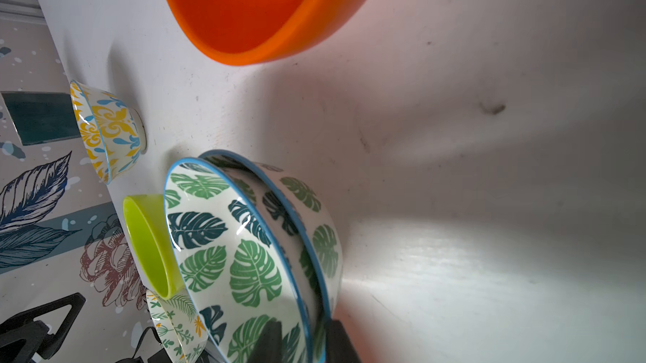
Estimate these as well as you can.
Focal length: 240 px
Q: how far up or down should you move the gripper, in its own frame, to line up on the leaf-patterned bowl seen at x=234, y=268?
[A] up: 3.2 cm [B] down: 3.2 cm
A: B
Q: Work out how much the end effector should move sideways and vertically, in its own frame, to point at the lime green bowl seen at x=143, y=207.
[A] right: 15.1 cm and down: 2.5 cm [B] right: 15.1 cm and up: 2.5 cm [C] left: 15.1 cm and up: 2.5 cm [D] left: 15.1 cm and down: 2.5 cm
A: D
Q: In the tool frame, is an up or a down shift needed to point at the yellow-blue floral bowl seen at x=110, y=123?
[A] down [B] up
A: B
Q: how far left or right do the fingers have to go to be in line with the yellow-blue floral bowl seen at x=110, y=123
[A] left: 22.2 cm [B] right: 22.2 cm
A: A
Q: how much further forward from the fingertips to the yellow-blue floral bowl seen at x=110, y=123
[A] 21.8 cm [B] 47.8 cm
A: A
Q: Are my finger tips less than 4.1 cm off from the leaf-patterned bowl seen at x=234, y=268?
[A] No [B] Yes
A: A
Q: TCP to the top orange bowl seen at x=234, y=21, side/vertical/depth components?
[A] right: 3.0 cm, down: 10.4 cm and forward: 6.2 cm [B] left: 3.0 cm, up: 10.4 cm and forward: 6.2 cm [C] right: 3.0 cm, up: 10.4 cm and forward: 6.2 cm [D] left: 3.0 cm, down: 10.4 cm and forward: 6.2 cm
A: B
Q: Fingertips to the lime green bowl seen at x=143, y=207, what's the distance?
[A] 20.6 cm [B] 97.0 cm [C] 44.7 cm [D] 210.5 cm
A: A
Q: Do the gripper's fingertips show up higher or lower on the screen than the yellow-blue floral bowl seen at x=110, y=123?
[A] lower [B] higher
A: A
